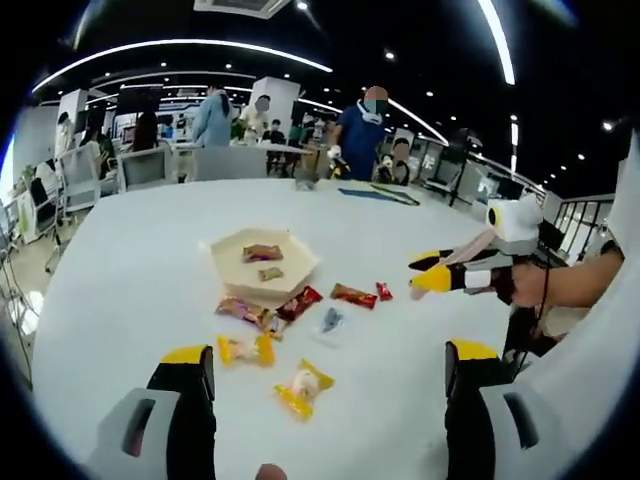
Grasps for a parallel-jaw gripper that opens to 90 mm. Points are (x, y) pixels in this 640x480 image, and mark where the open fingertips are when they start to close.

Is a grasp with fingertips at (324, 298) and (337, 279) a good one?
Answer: No

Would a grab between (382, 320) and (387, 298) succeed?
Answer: No

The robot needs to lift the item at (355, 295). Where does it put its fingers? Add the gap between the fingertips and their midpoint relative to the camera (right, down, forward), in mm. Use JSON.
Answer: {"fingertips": [[347, 307], [356, 287]], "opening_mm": 65, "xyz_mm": [51, 93, 391]}

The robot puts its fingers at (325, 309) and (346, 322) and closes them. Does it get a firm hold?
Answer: Yes

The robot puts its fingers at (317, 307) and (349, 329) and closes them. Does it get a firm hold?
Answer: Yes

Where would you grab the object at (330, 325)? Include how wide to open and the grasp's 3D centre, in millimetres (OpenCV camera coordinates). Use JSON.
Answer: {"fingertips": [[319, 314], [345, 327]], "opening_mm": 48, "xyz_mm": [11, 119, 328]}

